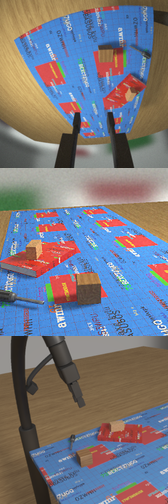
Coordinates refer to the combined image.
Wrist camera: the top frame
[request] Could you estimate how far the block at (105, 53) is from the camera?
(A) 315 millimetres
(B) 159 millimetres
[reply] A
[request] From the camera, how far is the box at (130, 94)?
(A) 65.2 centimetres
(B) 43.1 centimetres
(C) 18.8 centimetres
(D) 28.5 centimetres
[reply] B
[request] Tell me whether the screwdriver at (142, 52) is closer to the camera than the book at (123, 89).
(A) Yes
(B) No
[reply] A
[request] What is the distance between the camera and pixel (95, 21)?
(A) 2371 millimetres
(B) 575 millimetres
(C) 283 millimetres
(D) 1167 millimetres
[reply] C
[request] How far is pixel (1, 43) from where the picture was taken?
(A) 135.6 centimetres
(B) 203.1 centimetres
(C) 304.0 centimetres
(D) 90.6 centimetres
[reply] D
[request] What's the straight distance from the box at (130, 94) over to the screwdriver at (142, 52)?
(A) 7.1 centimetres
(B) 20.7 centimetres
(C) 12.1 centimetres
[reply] B
